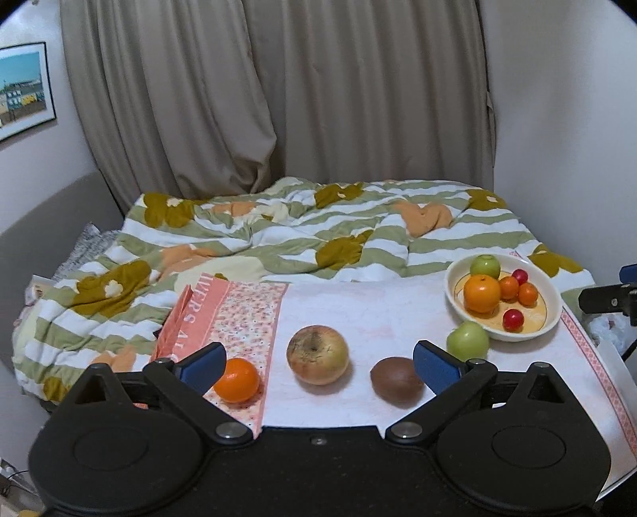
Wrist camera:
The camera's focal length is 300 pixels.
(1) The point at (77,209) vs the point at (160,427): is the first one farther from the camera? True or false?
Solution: True
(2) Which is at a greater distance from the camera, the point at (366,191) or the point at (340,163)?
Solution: The point at (340,163)
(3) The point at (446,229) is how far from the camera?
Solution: 95.8 centimeters
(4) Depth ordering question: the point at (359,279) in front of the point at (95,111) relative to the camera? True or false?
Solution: True
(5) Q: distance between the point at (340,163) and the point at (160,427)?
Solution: 155.1 centimeters
